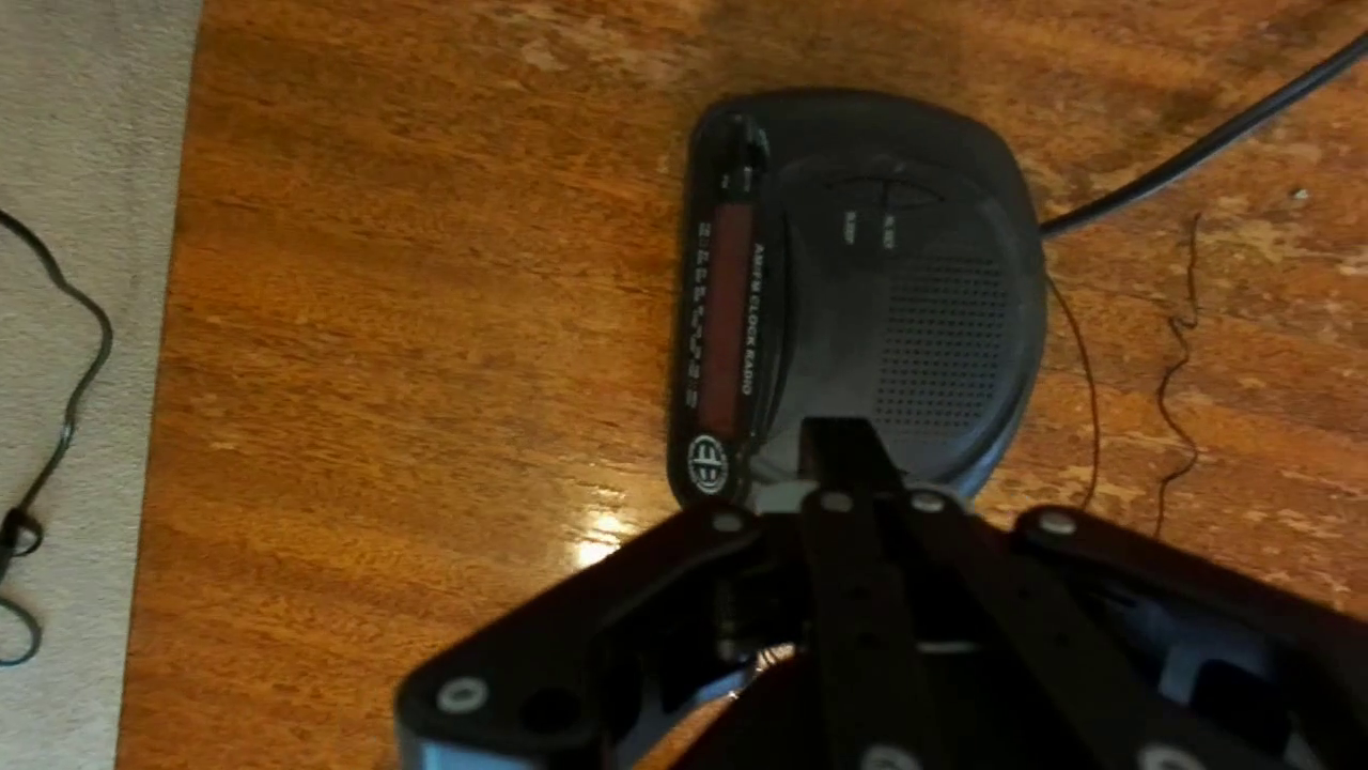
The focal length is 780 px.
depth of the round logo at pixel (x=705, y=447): 10 inches
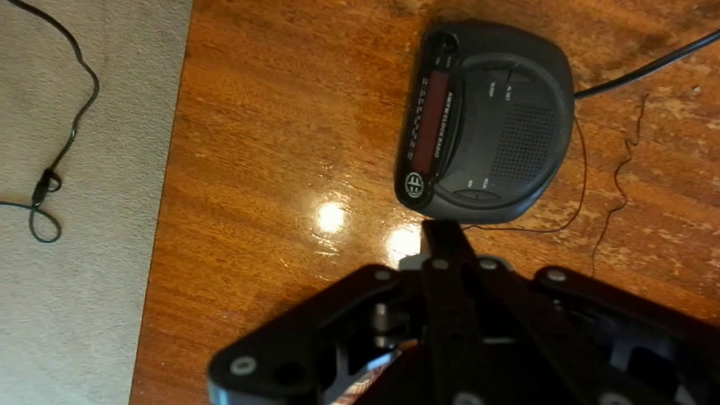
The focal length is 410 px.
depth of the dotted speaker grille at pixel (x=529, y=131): 11 inches
